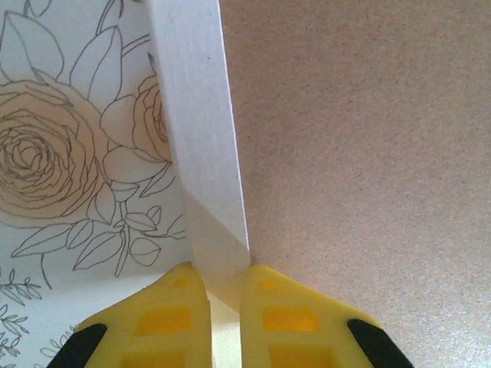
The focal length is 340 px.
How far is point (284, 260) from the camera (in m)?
0.103
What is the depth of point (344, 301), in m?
0.109
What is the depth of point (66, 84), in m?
0.085
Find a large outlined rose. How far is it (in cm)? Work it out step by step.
Position in the image: (31, 143)
Endpoints: (29, 81), (29, 226)
Apparent size = 226 - 81 = 145 px
Physical size ≈ 4.0 cm
Depth = focal length · physical size / apparent size = 340 · 4.0 / 145 = 9.4 cm
